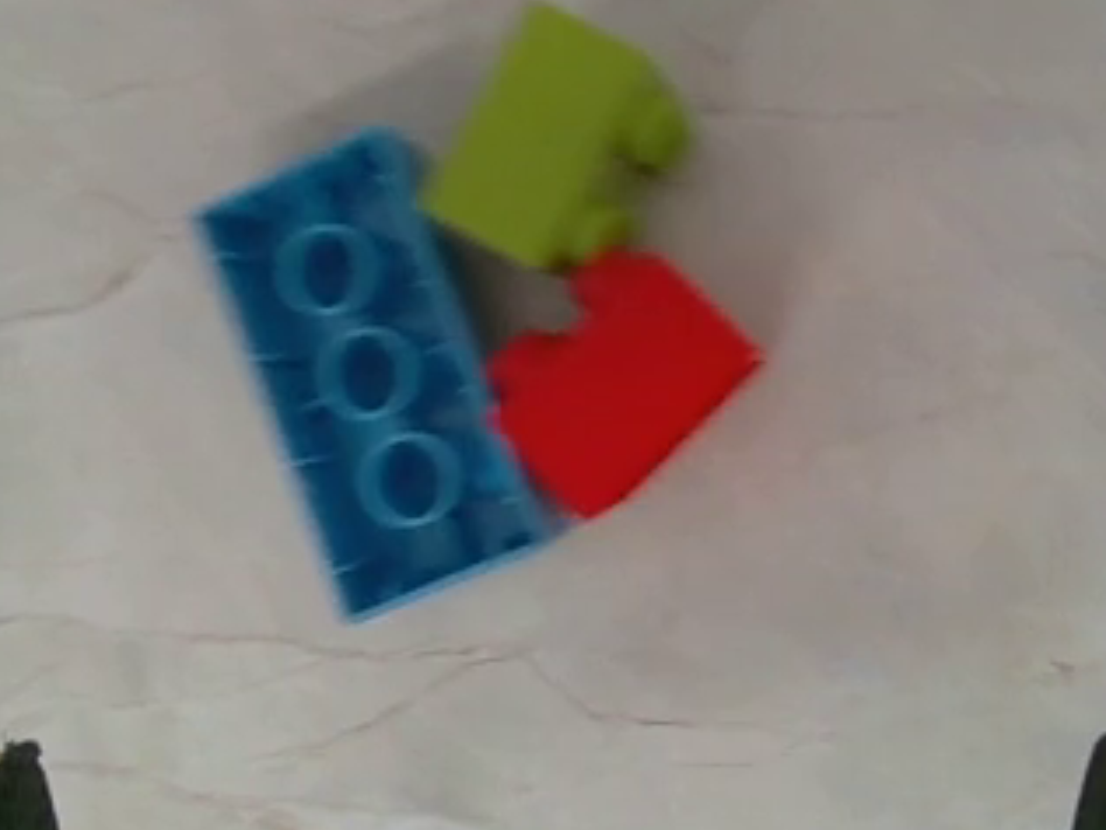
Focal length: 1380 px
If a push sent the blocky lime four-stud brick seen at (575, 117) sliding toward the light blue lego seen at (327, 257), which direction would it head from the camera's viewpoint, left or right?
left
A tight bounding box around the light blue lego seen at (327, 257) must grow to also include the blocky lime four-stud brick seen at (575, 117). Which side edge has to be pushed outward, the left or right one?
right
